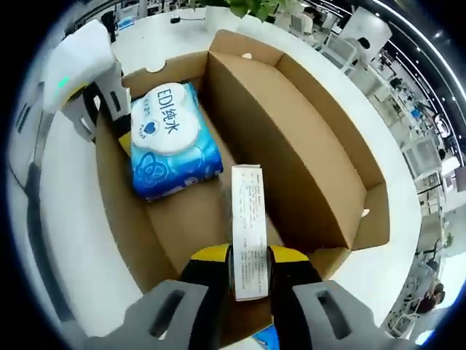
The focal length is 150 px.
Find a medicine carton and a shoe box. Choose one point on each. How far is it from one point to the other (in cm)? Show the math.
Medicine carton: pixel (247, 233), depth ~ 11.4 cm
Shoe box: pixel (306, 160), depth ~ 12.0 cm
Difference across the image ~ 7.6 cm
Depth difference = 12.0 - 11.4 = 0.6 cm
Total distance = sqrt(difference across the image**2 + depth difference**2) = sqrt(7.6**2 + 0.6**2) = 7.6 cm
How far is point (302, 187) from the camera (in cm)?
12.8
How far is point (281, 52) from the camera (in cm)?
21.1
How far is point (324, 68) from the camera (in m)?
0.44
